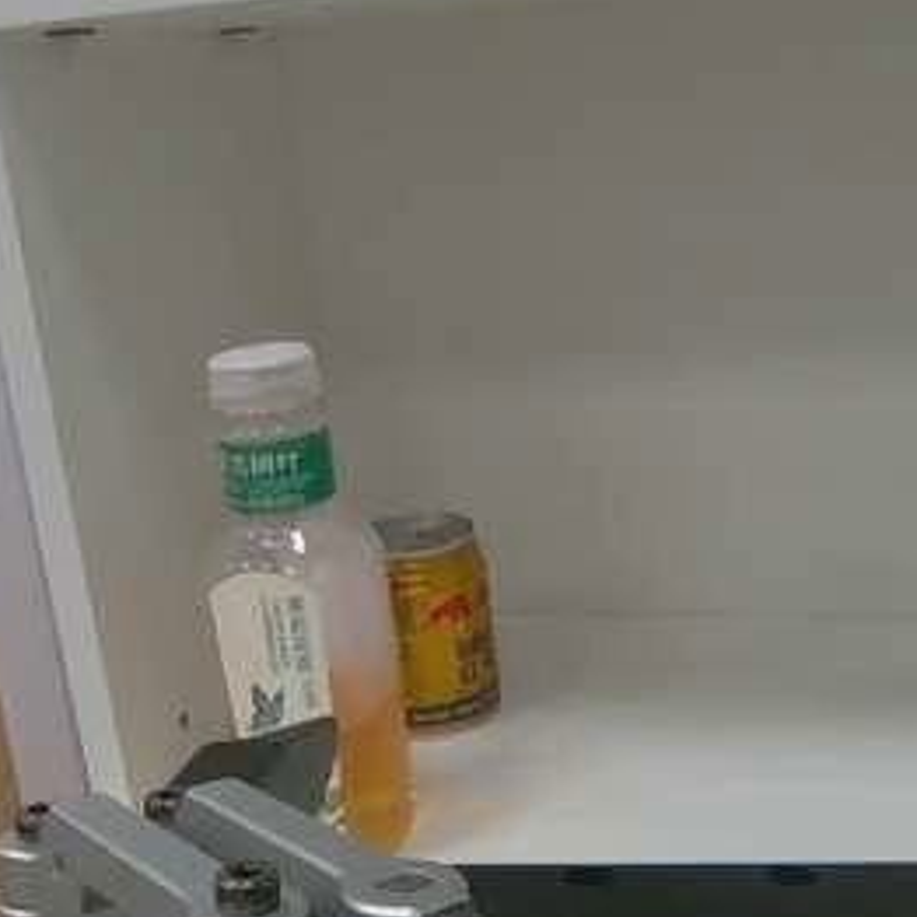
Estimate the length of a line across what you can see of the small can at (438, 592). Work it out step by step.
Actual size ≈ 9.7 cm
Opposite edges: (426, 515), (460, 722)
Size in the image = √((460 - 426)² + (722 - 515)²) = 210 px
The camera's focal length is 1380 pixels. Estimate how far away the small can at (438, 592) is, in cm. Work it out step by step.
Distance from the camera = focal length × actual size / size in the image = 1380 × 9.7 / 210 = 63.7 cm
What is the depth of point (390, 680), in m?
0.537
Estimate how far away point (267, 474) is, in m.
0.499
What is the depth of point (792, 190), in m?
0.676
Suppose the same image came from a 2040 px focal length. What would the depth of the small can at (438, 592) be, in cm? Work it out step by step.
Distance from the camera = focal length × actual size / size in the image = 2040 × 9.7 / 210 = 94.2 cm
